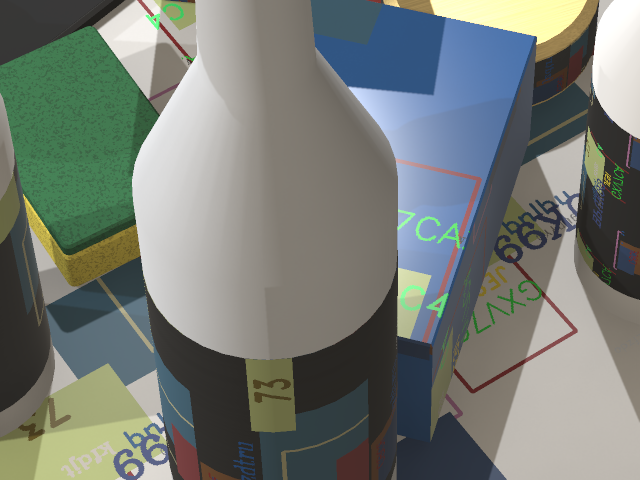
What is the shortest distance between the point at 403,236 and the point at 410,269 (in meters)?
0.014

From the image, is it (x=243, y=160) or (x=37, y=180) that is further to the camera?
(x=37, y=180)

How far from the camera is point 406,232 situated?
2.738 ft

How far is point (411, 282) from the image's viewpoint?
2.697 ft

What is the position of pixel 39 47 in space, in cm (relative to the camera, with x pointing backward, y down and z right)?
(-96.0, -7.6, -11.1)

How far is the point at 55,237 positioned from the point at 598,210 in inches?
7.75

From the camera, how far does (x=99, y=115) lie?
91.4cm

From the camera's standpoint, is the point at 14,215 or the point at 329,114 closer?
the point at 329,114

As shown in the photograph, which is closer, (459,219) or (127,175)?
(459,219)

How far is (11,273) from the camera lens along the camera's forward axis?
803 millimetres

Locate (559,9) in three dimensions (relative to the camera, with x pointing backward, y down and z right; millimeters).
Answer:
(-930, -88, 92)

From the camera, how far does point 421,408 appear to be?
839 millimetres

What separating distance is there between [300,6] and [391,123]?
0.802 ft

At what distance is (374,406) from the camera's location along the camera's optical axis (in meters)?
0.747

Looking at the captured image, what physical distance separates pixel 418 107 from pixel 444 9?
0.251 feet

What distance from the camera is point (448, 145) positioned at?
857 mm

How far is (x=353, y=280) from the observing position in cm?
68.3
